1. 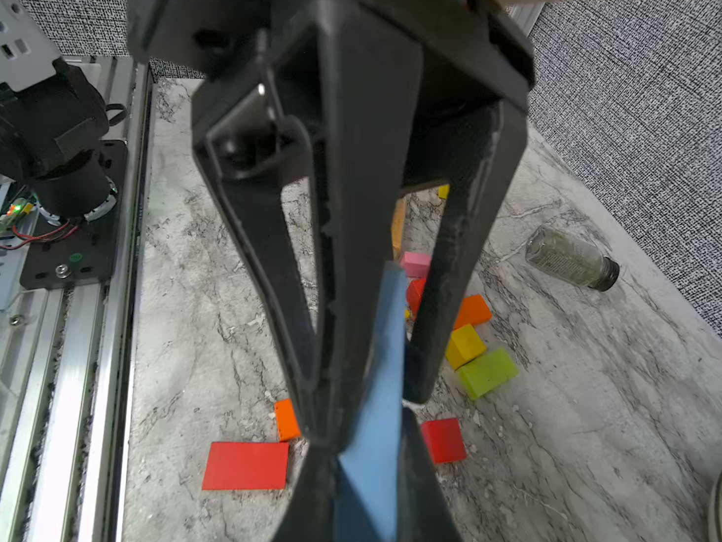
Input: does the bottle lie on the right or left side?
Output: right
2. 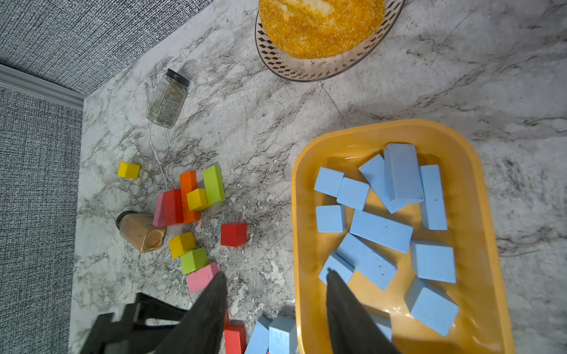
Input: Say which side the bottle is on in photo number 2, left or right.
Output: left
